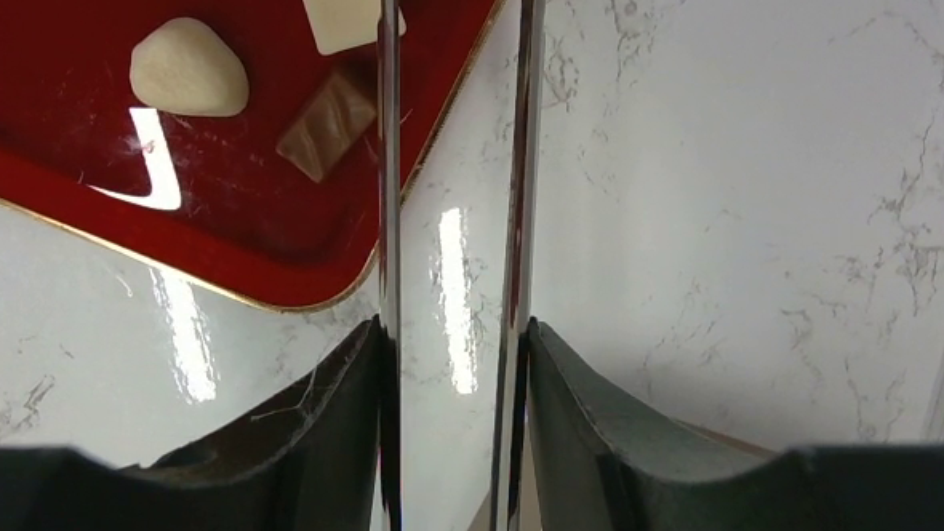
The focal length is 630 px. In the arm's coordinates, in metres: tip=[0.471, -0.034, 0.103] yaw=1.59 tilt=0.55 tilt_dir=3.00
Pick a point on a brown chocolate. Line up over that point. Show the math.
Brown chocolate: pixel (341, 109)
Where the gripper would land: (431, 232)
Offset right in the image ≈ -0.028 m
Offset up in the image ≈ 0.047 m
Image right, in the arm's axes = (cos(yaw), sin(yaw)) = (cos(1.59), sin(1.59)) = (-0.019, 1.000)
Image up, in the arm's axes = (-sin(yaw), cos(yaw)) = (-1.000, -0.019)
Move = offset right · image right + offset up · image up = -0.028 · (-0.019, 1.000) + 0.047 · (-1.000, -0.019) = (-0.046, -0.029) m
New position = tip + move = (0.471, -0.034) + (-0.046, -0.029) = (0.425, -0.063) m
Distance to move = √((-0.046)² + (-0.029)²) = 0.054 m
Lined up to begin with (within 0.02 m)? 0.054 ≥ 0.02, so no
